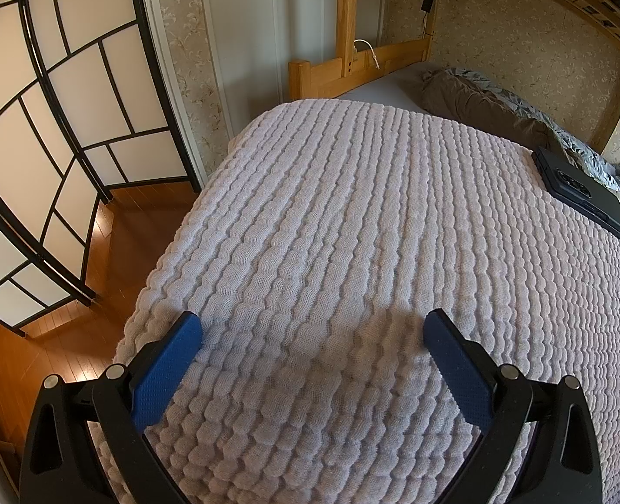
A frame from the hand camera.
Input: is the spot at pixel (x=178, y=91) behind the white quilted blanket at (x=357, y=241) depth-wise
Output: Yes.
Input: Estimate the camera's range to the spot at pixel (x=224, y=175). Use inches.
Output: Around 6.9 inches.
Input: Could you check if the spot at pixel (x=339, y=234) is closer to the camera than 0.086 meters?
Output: No.
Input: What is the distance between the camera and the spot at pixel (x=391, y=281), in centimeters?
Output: Around 13.1 centimeters.
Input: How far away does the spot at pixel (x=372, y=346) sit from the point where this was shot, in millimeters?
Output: Around 114 millimeters.
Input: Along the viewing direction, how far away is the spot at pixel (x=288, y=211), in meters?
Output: Around 0.158 meters.
